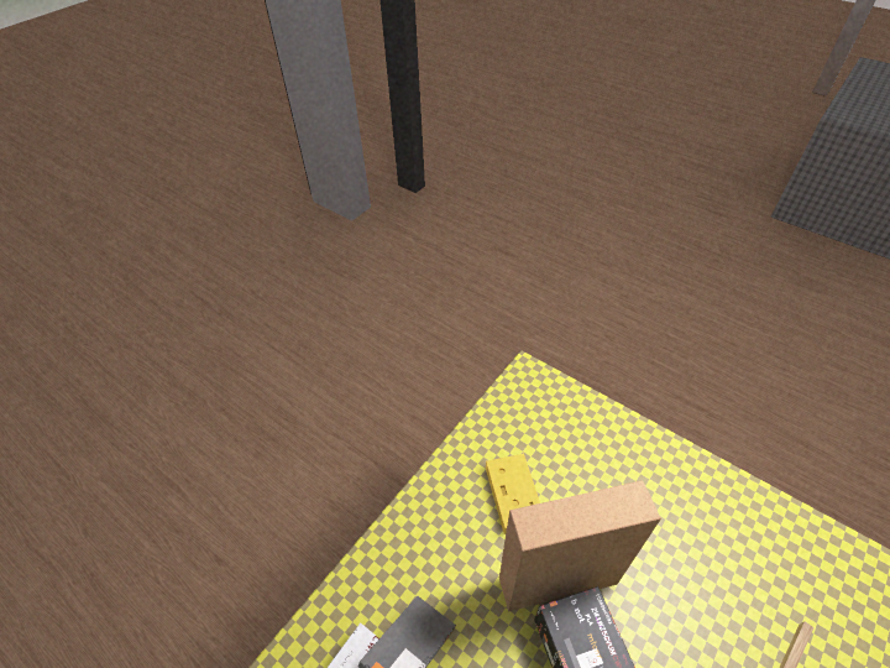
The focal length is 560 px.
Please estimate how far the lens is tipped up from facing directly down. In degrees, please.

41 deg

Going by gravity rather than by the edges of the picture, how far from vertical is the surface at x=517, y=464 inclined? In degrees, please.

90 deg

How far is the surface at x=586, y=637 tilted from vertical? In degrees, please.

90 deg

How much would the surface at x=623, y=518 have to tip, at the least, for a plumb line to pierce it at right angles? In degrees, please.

1 deg

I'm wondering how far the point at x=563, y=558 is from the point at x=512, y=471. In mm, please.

186 millimeters

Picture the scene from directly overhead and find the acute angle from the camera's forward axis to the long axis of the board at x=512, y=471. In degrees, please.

10 deg

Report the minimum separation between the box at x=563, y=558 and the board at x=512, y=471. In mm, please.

44 millimeters

